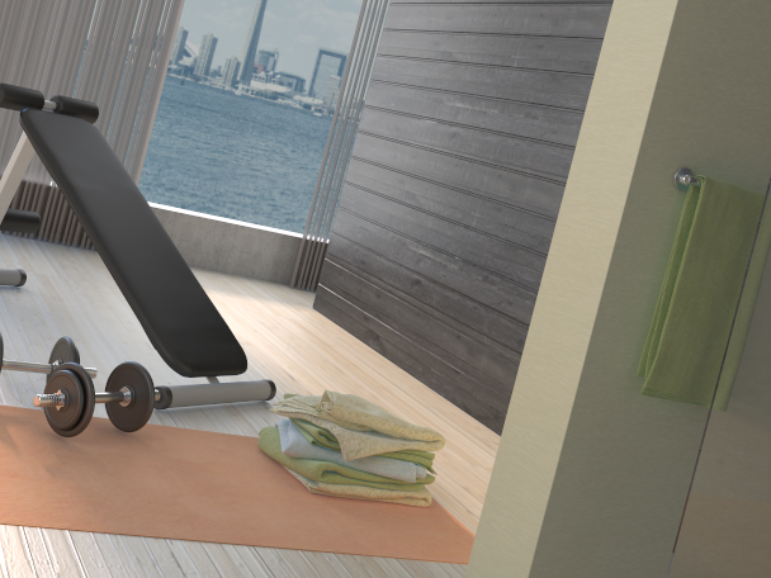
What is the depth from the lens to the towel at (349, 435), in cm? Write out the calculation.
Opposite edges: (281, 399), (432, 466)
True size across the line of sight: about 43.9 cm
Size in pixels = sqrt((432 - 281)^2 + (466 - 399)^2) = 165 px
Focal length: about 1120 px
Distance from the camera = focal length * true size / size in pixels = 1120 * 43.9 / 165 = 298.0 cm
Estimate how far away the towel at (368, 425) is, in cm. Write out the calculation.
Opposite edges: (273, 409), (444, 444)
True size across the line of sight: about 45.8 cm
Size in pixels = sqrt((444 - 273)^2 + (444 - 409)^2) = 175 px
Distance from the camera = focal length * true size / size in pixels = 1120 * 45.8 / 175 = 293.1 cm
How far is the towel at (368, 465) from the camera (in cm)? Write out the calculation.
Opposite edges: (276, 427), (422, 479)
True size across the line of sight: about 40.7 cm
Size in pixels = sqrt((422 - 276)^2 + (479 - 427)^2) = 155 px
Distance from the camera = focal length * true size / size in pixels = 1120 * 40.7 / 155 = 294.1 cm
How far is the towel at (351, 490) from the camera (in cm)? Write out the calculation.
Opposite edges: (295, 479), (431, 500)
True size across the line of sight: about 36.2 cm
Size in pixels = sqrt((431 - 295)^2 + (500 - 479)^2) = 138 px
Distance from the camera = focal length * true size / size in pixels = 1120 * 36.2 / 138 = 293.8 cm
